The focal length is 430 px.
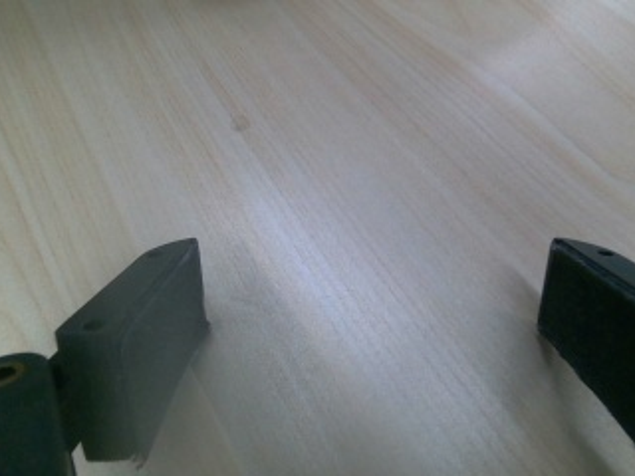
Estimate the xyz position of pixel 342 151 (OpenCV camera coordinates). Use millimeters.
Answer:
(7, -25, 126)

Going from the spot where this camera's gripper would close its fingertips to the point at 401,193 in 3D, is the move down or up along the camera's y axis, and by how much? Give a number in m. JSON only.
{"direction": "up", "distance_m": 0.019}

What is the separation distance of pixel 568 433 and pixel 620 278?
4.2 cm

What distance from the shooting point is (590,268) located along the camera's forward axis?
6.8 centimetres

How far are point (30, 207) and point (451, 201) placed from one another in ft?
0.381

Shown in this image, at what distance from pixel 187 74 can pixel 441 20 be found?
3.63 inches

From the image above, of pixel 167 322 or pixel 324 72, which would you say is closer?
pixel 167 322

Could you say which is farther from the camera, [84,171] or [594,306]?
[84,171]

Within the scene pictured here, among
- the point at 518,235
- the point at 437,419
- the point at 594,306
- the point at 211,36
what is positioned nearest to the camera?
the point at 594,306

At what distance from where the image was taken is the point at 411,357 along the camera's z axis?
0.096 meters

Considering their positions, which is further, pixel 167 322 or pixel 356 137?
pixel 356 137

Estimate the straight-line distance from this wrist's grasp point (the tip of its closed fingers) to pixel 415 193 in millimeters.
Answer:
24

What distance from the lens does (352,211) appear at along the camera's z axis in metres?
0.116

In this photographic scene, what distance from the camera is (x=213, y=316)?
0.103 meters

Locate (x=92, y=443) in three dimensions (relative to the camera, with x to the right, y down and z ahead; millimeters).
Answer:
(-32, 29, 62)

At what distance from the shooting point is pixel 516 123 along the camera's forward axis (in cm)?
12.9

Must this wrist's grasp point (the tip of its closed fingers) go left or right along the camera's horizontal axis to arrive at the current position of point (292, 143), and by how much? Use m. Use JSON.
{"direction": "left", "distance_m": 0.020}

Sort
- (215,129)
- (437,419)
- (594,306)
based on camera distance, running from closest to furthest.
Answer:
1. (594,306)
2. (437,419)
3. (215,129)

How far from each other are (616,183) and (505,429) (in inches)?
3.01

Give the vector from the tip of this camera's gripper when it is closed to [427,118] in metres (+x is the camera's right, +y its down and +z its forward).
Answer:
(0.021, -0.043, 0.020)

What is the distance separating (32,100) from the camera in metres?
0.143

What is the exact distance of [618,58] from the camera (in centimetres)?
14.1

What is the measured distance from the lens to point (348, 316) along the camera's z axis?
0.333ft

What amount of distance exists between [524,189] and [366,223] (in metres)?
0.046

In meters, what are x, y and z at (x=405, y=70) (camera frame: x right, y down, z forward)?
(0.030, -0.056, 0.143)

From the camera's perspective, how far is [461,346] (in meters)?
0.097

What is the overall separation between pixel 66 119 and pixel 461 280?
128mm
